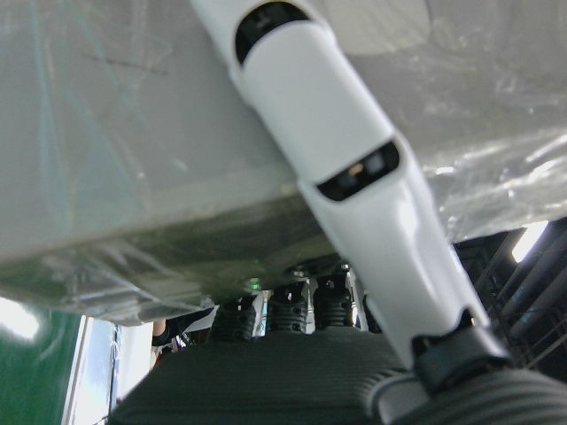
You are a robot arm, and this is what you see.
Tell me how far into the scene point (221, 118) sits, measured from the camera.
8.6 cm

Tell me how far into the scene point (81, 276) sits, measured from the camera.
10.0 cm

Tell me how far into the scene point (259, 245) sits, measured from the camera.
10.5 cm

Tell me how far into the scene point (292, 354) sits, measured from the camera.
8.7 cm

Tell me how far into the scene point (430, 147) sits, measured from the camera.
7.9 cm

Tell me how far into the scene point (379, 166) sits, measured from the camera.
6.8 cm

